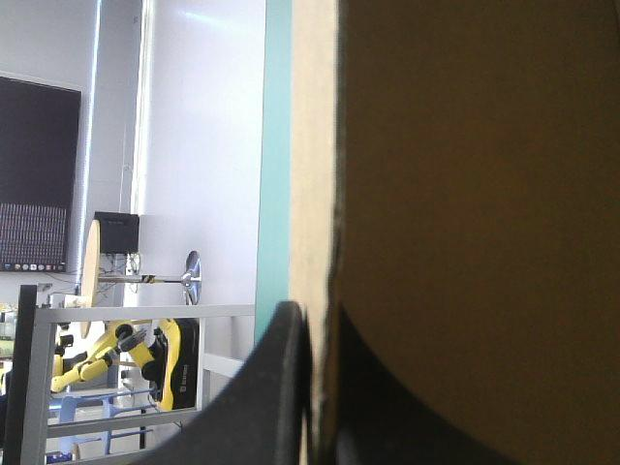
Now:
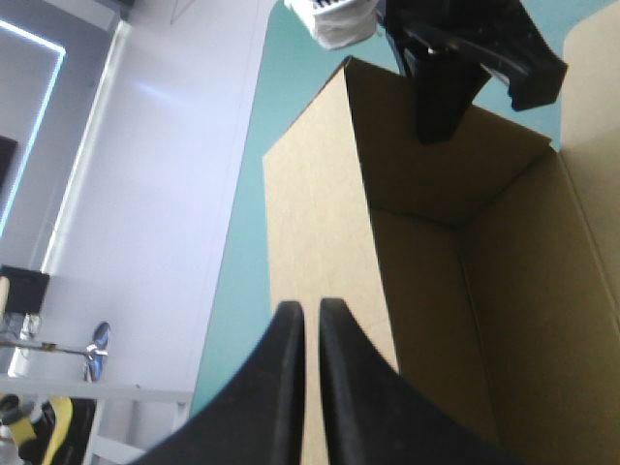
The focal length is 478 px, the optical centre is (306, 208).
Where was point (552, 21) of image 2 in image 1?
out of view
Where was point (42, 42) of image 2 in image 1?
out of view
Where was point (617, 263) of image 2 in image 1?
out of view
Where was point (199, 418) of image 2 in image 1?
on the gripper
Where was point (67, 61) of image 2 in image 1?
[107, 1]
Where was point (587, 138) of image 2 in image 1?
out of view
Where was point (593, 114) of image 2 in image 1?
out of view
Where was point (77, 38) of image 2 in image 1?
out of view
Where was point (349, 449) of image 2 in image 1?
on the gripper
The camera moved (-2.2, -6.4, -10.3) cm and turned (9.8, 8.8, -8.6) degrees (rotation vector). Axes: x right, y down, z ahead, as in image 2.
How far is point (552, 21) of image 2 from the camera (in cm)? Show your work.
Same point in image 1: out of view, so can't triangulate
Estimated depth ≈ 40.8 cm
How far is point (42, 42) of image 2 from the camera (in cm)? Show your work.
Same point in image 1: out of view, so can't triangulate
Estimated depth ≈ 407.7 cm
